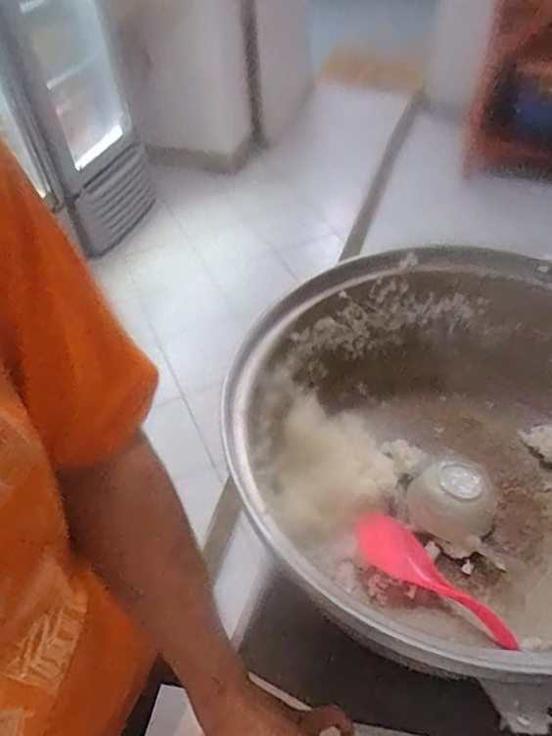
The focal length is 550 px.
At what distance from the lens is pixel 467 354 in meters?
0.78

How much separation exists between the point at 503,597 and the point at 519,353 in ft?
1.03

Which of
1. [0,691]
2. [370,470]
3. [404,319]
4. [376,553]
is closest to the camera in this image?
[0,691]

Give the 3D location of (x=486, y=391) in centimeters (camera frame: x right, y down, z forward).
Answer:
(28.7, 3.3, 75.1)

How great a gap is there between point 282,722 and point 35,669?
0.19 m

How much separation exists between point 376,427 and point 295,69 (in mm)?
456

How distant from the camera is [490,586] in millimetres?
581

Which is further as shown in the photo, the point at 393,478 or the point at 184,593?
the point at 393,478

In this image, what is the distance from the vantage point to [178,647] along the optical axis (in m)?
0.41

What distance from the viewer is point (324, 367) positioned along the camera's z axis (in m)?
0.75

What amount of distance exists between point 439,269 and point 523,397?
0.670ft

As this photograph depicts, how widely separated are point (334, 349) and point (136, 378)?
37.3 cm

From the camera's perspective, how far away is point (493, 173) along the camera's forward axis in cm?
264.8

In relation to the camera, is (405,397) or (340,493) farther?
(405,397)

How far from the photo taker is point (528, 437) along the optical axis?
691mm

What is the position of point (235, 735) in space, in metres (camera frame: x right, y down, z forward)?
(-0.030, 0.271, 0.406)

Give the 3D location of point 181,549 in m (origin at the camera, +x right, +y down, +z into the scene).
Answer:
(-0.075, 0.144, 0.438)

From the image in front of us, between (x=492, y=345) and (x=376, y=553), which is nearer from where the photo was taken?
(x=376, y=553)

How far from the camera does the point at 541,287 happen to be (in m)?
0.67

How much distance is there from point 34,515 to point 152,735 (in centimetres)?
33.2

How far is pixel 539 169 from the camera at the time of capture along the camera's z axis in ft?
7.88

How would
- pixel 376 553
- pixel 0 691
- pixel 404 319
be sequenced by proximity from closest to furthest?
pixel 0 691, pixel 376 553, pixel 404 319

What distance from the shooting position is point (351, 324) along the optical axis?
0.72 metres
